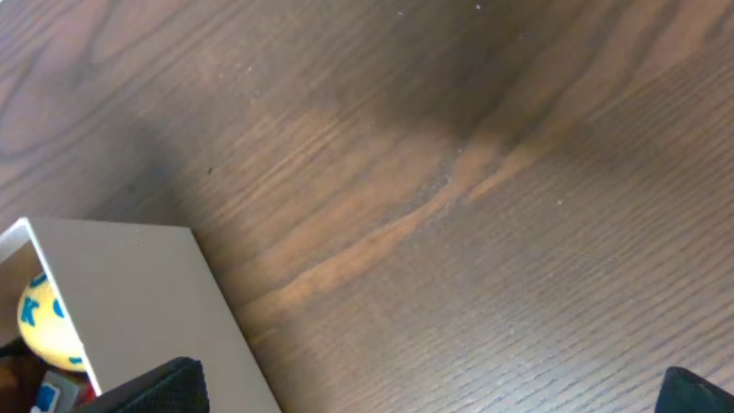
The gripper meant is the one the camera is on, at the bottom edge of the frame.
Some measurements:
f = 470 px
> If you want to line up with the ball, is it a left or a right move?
left
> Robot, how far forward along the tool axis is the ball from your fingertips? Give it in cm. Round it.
11
